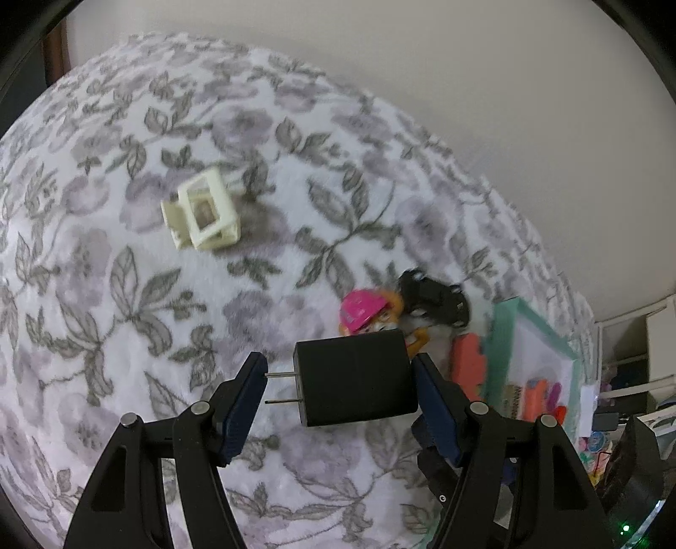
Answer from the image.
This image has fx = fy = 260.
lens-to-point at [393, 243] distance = 20.3 centimetres
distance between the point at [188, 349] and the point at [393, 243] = 16.6 centimetres
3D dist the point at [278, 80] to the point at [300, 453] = 35.5 centimetres
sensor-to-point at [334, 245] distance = 18.4 centimetres
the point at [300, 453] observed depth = 13.7 centimetres
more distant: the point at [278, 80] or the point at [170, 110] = the point at [278, 80]
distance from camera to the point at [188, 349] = 13.3 centimetres
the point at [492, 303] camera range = 22.7 centimetres
